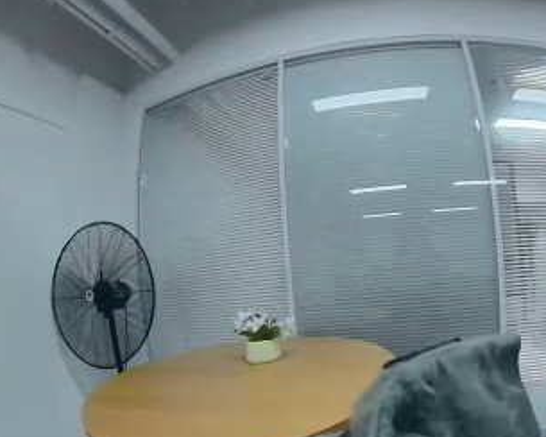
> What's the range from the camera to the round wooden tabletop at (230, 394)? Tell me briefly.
Close to 0.596 metres.
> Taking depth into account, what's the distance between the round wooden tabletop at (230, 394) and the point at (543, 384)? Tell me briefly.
Somewhere around 1.537 metres.
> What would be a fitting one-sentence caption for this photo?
A potted plant with white flowers sits on a round wooden table near a black fan and glass panels with blinds.
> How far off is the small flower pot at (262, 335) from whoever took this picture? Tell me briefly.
About 0.883 metres.
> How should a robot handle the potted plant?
Grip the pot gently, keep it upright
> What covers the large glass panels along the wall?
Horizontal slatted blinds cover the glass panels.
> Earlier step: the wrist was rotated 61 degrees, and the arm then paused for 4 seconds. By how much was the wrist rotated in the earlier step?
61 degrees
